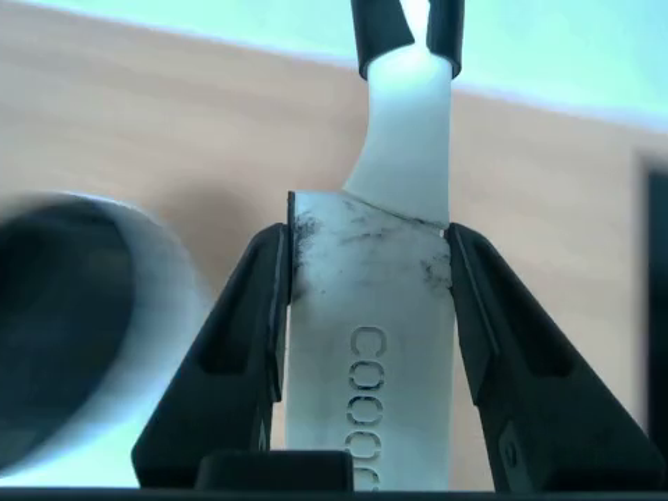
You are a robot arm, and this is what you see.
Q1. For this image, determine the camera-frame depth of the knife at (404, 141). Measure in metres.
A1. 0.144

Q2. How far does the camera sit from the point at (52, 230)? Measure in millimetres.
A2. 249

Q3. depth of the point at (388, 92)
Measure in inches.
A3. 5.9

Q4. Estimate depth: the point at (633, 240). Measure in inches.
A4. 17.4

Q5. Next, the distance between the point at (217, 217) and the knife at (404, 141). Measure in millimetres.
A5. 367

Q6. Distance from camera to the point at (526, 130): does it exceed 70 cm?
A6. no

